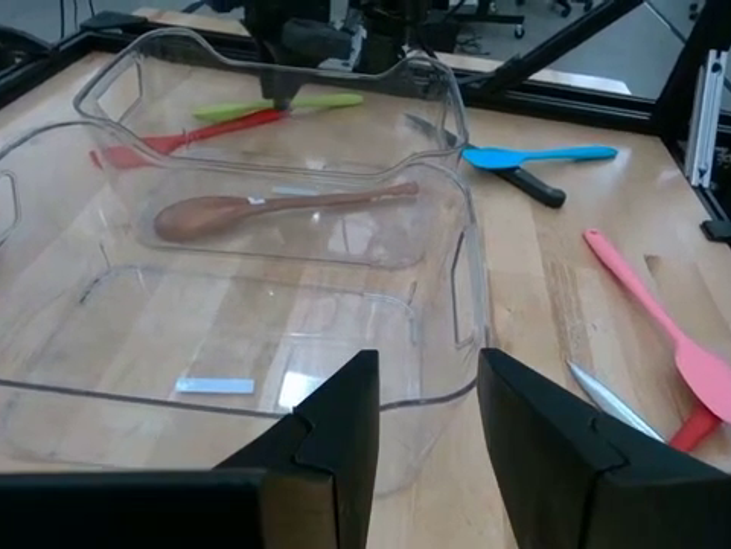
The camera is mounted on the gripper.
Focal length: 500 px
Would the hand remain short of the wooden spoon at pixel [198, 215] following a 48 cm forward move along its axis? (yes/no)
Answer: No
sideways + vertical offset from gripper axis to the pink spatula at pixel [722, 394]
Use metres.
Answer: The sideways and vertical offset from the gripper's axis to the pink spatula at pixel [722, 394] is 0.200 m right and 0.114 m down.
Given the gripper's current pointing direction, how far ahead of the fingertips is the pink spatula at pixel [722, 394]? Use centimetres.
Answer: Only counting the approach direction, the pink spatula at pixel [722, 394] is forward of the fingertip plane by 16.3 cm.
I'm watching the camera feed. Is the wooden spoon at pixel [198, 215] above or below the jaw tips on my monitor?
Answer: In the camera image, the wooden spoon at pixel [198, 215] is above the jaw tips.
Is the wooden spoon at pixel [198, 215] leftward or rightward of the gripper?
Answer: To grasp the wooden spoon at pixel [198, 215], the jaws have to slide left.
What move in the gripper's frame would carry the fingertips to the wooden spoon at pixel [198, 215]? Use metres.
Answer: In the gripper's own frame, the offset from the fingertips to the wooden spoon at pixel [198, 215] is 0.159 m left, 0.033 m down and 0.299 m forward.
